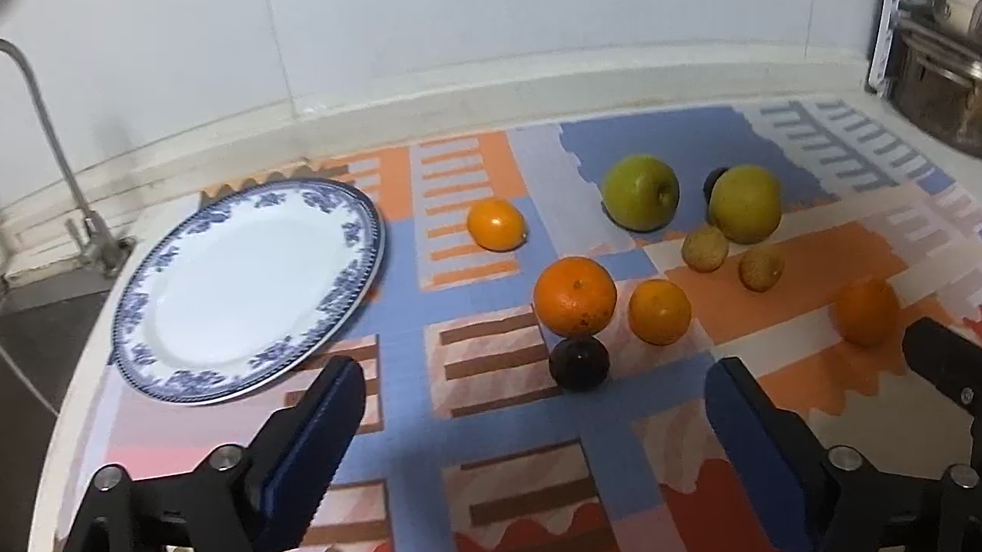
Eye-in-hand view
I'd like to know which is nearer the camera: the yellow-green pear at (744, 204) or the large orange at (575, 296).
The large orange.

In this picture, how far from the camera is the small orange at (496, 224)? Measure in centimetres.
Approx. 28.2 cm.

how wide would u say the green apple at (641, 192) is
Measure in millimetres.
Approx. 50 mm.

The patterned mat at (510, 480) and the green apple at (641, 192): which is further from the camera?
The green apple.

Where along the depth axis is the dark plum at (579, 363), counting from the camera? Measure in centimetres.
Approx. 20.4 cm.

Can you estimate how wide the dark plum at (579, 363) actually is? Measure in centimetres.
Approx. 2.8 cm.

